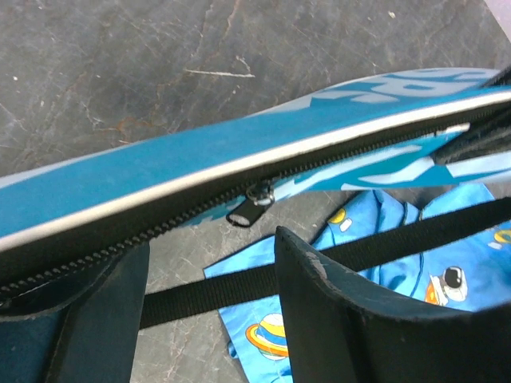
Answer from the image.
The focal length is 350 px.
<question>Please find the distance between the black webbing strap and the gripper's fingertips.</question>
<answer>around 117 millimeters</answer>
<question>Sideways move to line up with the black zipper at (x=288, y=165), please.</question>
<answer>right: 23 millimeters</answer>
